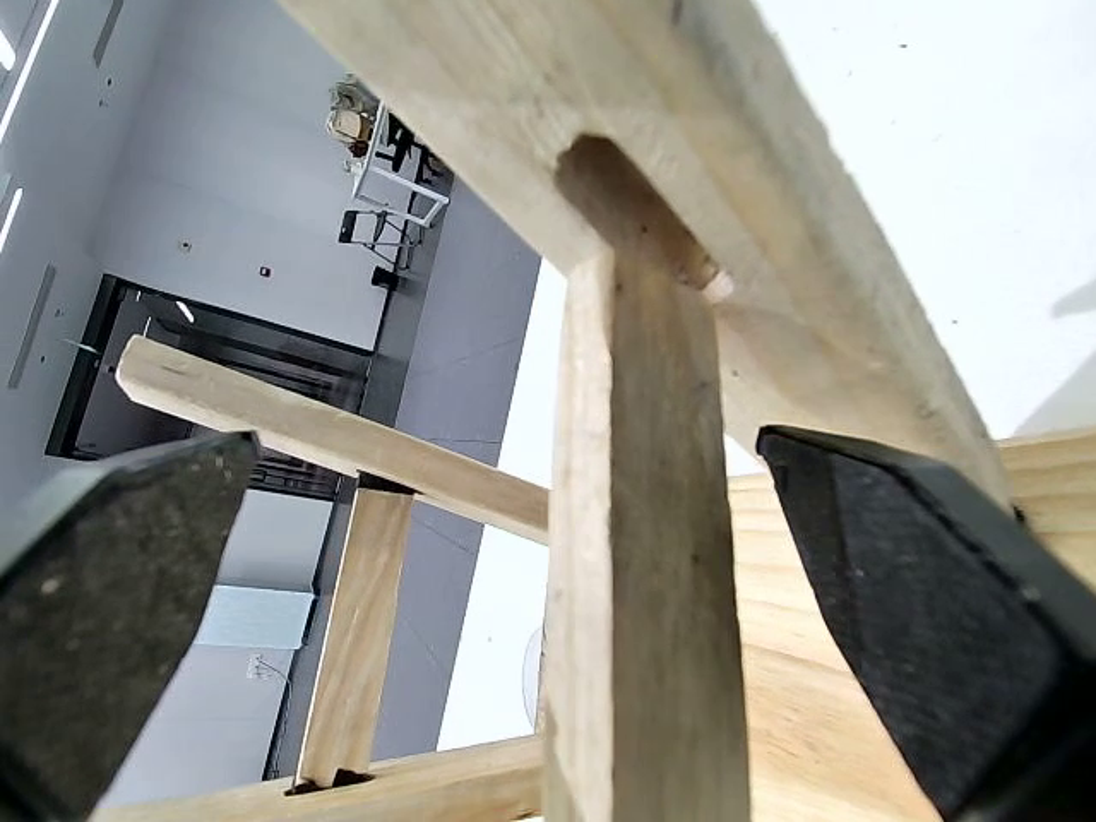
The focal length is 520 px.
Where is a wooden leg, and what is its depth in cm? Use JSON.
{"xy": [644, 723], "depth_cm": 6.2}
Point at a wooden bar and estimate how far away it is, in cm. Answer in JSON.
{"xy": [339, 728], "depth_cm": 17.8}
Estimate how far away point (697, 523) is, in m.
0.07
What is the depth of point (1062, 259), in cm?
16.4
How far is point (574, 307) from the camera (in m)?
0.07
